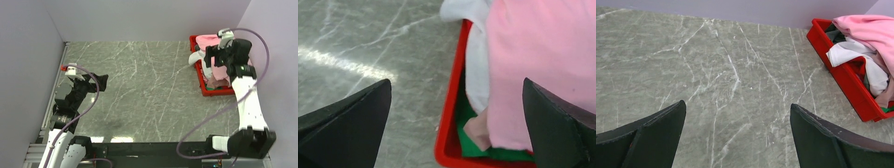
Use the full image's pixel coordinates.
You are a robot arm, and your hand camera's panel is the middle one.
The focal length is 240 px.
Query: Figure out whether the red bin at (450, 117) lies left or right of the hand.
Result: left
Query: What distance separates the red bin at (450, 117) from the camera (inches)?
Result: 13.1 inches
